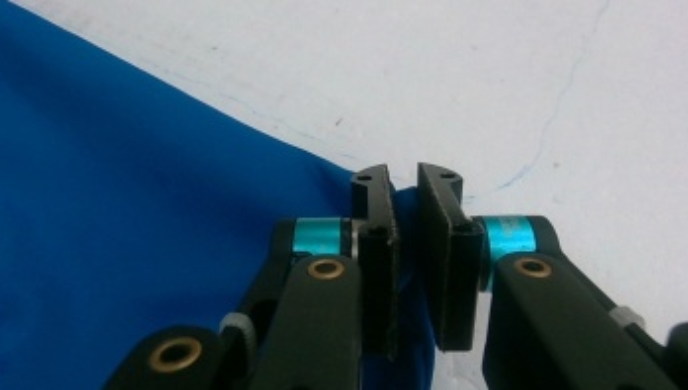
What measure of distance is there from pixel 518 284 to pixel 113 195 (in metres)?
0.153

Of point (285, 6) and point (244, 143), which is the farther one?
point (285, 6)

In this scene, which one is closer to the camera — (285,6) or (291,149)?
(291,149)

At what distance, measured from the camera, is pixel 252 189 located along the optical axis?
0.160 metres

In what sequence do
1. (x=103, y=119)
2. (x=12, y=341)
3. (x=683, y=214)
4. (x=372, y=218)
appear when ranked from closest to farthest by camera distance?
(x=372, y=218) < (x=12, y=341) < (x=683, y=214) < (x=103, y=119)

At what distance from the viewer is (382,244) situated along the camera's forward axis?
0.084 metres

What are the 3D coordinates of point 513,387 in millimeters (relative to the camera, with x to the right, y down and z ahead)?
(27, 30, 66)

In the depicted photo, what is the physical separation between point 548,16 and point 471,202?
115 mm

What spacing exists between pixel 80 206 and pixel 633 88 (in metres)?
0.230

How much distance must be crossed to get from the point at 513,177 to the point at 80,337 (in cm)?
15.2

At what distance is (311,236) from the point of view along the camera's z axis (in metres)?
0.091

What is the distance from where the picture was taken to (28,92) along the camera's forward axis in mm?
194

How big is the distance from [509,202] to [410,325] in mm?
68

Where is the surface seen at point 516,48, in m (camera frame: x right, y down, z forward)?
(0.079, -0.067, 0.195)

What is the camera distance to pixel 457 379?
116 mm

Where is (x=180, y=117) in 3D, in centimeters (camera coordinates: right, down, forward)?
(-6.6, -3.1, 17.8)

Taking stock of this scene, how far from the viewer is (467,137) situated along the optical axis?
0.170 metres

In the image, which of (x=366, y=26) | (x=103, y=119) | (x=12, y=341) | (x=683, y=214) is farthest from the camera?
(x=366, y=26)

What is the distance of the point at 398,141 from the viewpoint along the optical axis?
0.562 ft

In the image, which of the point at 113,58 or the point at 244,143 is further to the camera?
the point at 113,58

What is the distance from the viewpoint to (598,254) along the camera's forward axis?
0.142m

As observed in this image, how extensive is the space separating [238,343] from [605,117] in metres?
0.173

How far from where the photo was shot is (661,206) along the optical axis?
0.490 feet
